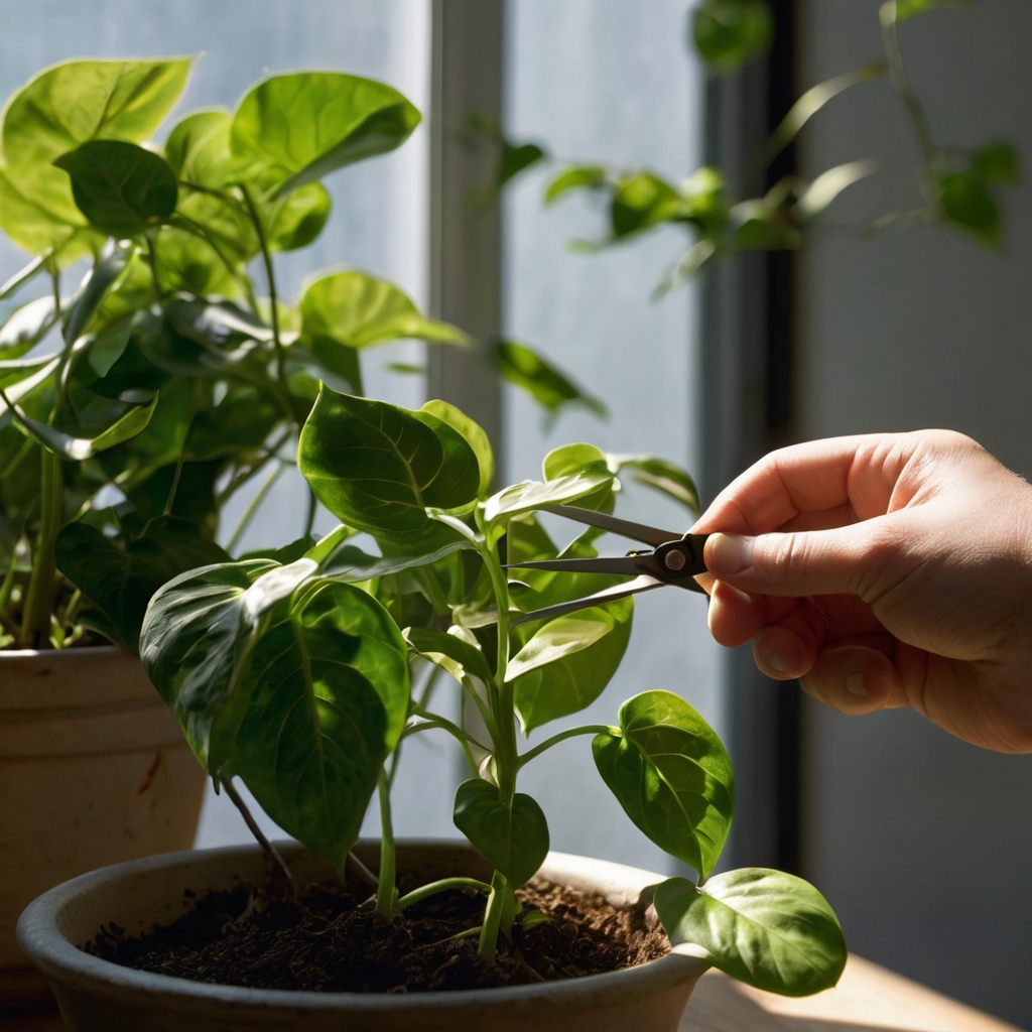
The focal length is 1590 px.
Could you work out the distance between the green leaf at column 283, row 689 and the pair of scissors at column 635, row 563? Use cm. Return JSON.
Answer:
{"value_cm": 15.8}
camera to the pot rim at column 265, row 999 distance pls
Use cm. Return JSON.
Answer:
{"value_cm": 49.1}
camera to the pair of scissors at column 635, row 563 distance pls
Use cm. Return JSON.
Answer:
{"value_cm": 62.8}
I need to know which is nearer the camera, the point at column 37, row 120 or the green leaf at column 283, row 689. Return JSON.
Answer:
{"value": "green leaf at column 283, row 689"}
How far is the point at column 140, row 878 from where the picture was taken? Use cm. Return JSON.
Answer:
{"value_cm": 62.7}
